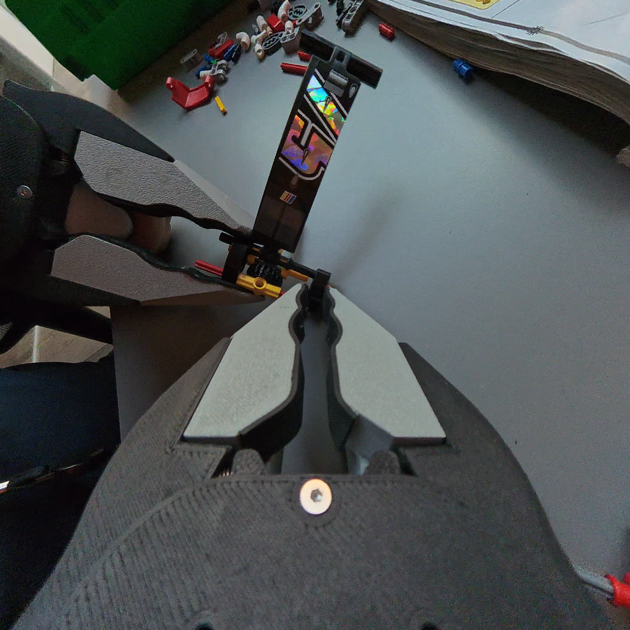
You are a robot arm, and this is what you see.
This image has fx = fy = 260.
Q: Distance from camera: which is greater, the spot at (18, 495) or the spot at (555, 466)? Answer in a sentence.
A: In terms of distance to the camera, between the spot at (18, 495) and the spot at (555, 466) the larger belongs to the spot at (18, 495).
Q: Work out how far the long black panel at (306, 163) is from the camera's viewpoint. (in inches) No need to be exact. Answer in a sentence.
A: In this image, the depth of the long black panel at (306, 163) is roughly 5 inches.
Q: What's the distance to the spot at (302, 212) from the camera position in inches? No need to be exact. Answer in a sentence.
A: In this image, the depth of the spot at (302, 212) is roughly 5 inches.
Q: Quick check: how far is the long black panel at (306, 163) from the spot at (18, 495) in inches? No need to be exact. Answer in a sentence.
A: The distance of the long black panel at (306, 163) from the spot at (18, 495) is about 11 inches.
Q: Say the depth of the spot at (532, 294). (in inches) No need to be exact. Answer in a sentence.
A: Relative to the camera, the spot at (532, 294) sits at a depth of 5 inches.
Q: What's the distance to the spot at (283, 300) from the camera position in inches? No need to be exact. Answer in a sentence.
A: Measured from the camera, the spot at (283, 300) is 5 inches away.
